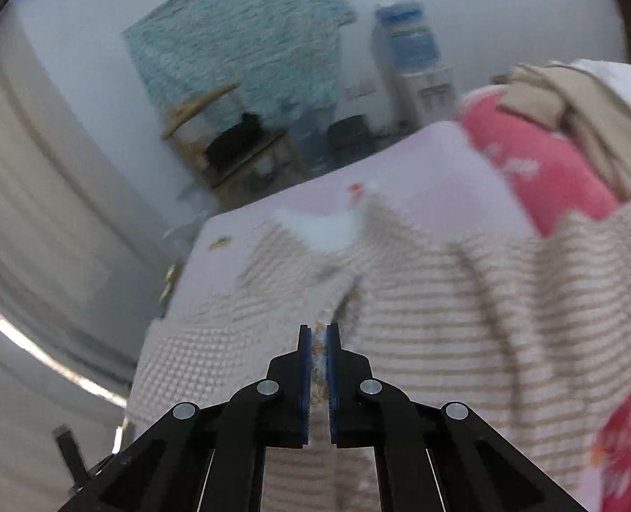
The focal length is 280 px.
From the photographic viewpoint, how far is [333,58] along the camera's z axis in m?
1.23

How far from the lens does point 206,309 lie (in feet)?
1.24

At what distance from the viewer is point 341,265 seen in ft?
0.98

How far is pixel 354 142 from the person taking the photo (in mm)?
1269

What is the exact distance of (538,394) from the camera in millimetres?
129

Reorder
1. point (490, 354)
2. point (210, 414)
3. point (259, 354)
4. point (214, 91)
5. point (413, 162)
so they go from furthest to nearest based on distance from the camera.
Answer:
point (214, 91)
point (413, 162)
point (259, 354)
point (490, 354)
point (210, 414)

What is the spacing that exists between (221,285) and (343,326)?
0.23m

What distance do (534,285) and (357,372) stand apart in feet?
0.60

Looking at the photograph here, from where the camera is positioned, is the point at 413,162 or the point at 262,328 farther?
the point at 413,162

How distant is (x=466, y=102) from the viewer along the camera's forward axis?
1.286 ft

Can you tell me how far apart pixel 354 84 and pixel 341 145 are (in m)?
0.45

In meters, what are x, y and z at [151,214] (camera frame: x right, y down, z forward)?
(-0.907, -0.238, 1.322)

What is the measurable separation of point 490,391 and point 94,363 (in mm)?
1491

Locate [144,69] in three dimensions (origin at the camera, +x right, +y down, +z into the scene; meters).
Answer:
(-1.069, -1.172, 1.168)

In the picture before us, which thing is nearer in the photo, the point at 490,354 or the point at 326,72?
the point at 490,354

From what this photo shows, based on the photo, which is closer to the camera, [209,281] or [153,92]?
[209,281]

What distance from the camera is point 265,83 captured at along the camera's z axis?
4.405ft

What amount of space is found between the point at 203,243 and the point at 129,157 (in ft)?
3.91

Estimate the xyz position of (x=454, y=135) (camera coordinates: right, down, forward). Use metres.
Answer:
(0.213, -0.189, 0.357)

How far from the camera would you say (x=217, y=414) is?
0.231 ft

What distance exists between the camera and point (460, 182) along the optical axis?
297 mm

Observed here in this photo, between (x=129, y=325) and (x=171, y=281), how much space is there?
407mm

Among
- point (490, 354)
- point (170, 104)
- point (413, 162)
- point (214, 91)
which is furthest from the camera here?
point (170, 104)
